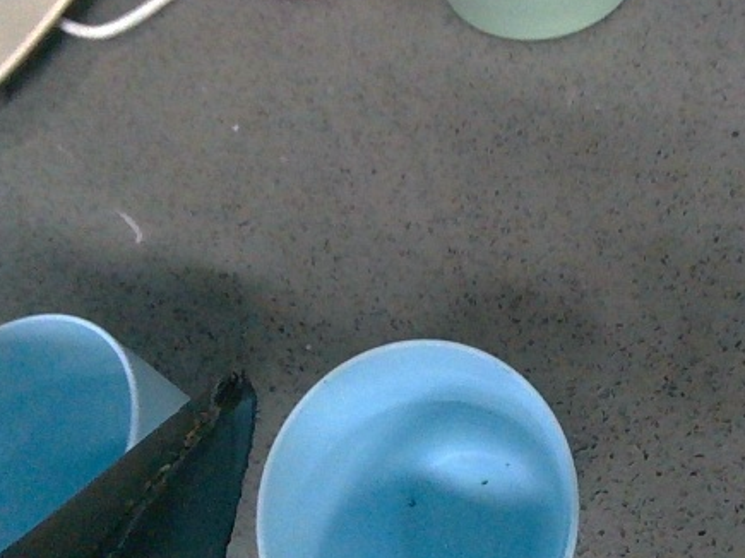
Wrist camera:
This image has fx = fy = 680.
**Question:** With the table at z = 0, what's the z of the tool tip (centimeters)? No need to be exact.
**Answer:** I'd estimate 15 centimeters.

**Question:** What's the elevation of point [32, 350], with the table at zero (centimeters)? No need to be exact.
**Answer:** Its height is 7 centimeters.

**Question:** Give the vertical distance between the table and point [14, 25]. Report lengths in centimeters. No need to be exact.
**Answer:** Its height is 3 centimeters.

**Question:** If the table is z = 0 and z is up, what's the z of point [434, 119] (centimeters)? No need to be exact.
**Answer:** It's 0 centimeters up.

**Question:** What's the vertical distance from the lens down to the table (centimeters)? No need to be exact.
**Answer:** It's 25 centimeters up.

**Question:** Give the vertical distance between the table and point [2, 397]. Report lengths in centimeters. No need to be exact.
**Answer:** It's 6 centimeters up.

